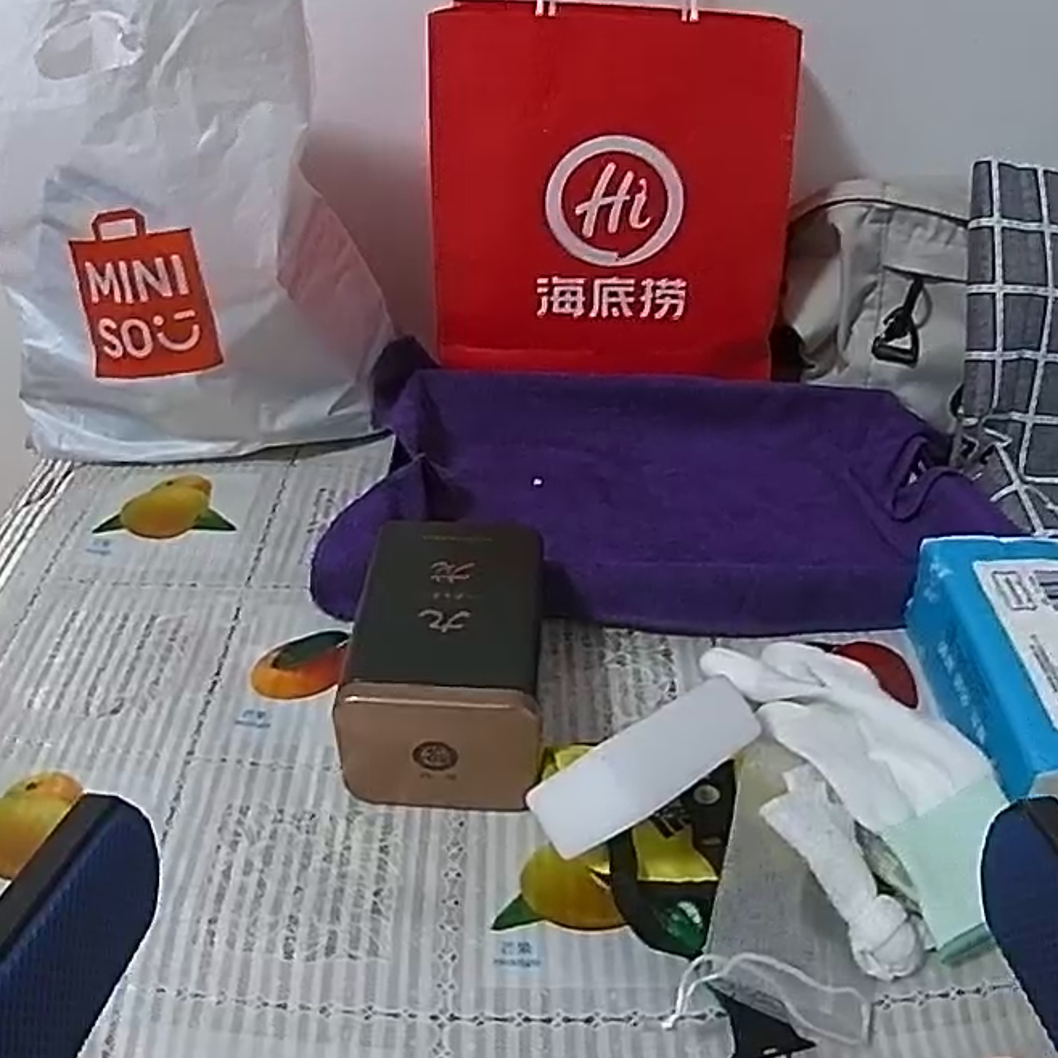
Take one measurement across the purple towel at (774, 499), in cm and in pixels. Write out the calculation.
Actual size ~ 35.3 cm
Opposite edges: (384, 479), (998, 511)
Size in the image = sqrt((998 - 384)**2 + (511 - 479)**2) = 615 px
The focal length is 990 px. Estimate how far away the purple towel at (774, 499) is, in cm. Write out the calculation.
Depth = focal length * actual size / size in the image = 990 * 35.3 / 615 = 56.8 cm
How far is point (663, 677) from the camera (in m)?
0.473
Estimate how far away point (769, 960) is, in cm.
30.9
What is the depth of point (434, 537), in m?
0.455
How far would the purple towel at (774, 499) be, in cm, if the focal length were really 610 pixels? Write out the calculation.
Depth = focal length * actual size / size in the image = 610 * 35.3 / 615 = 35.0 cm
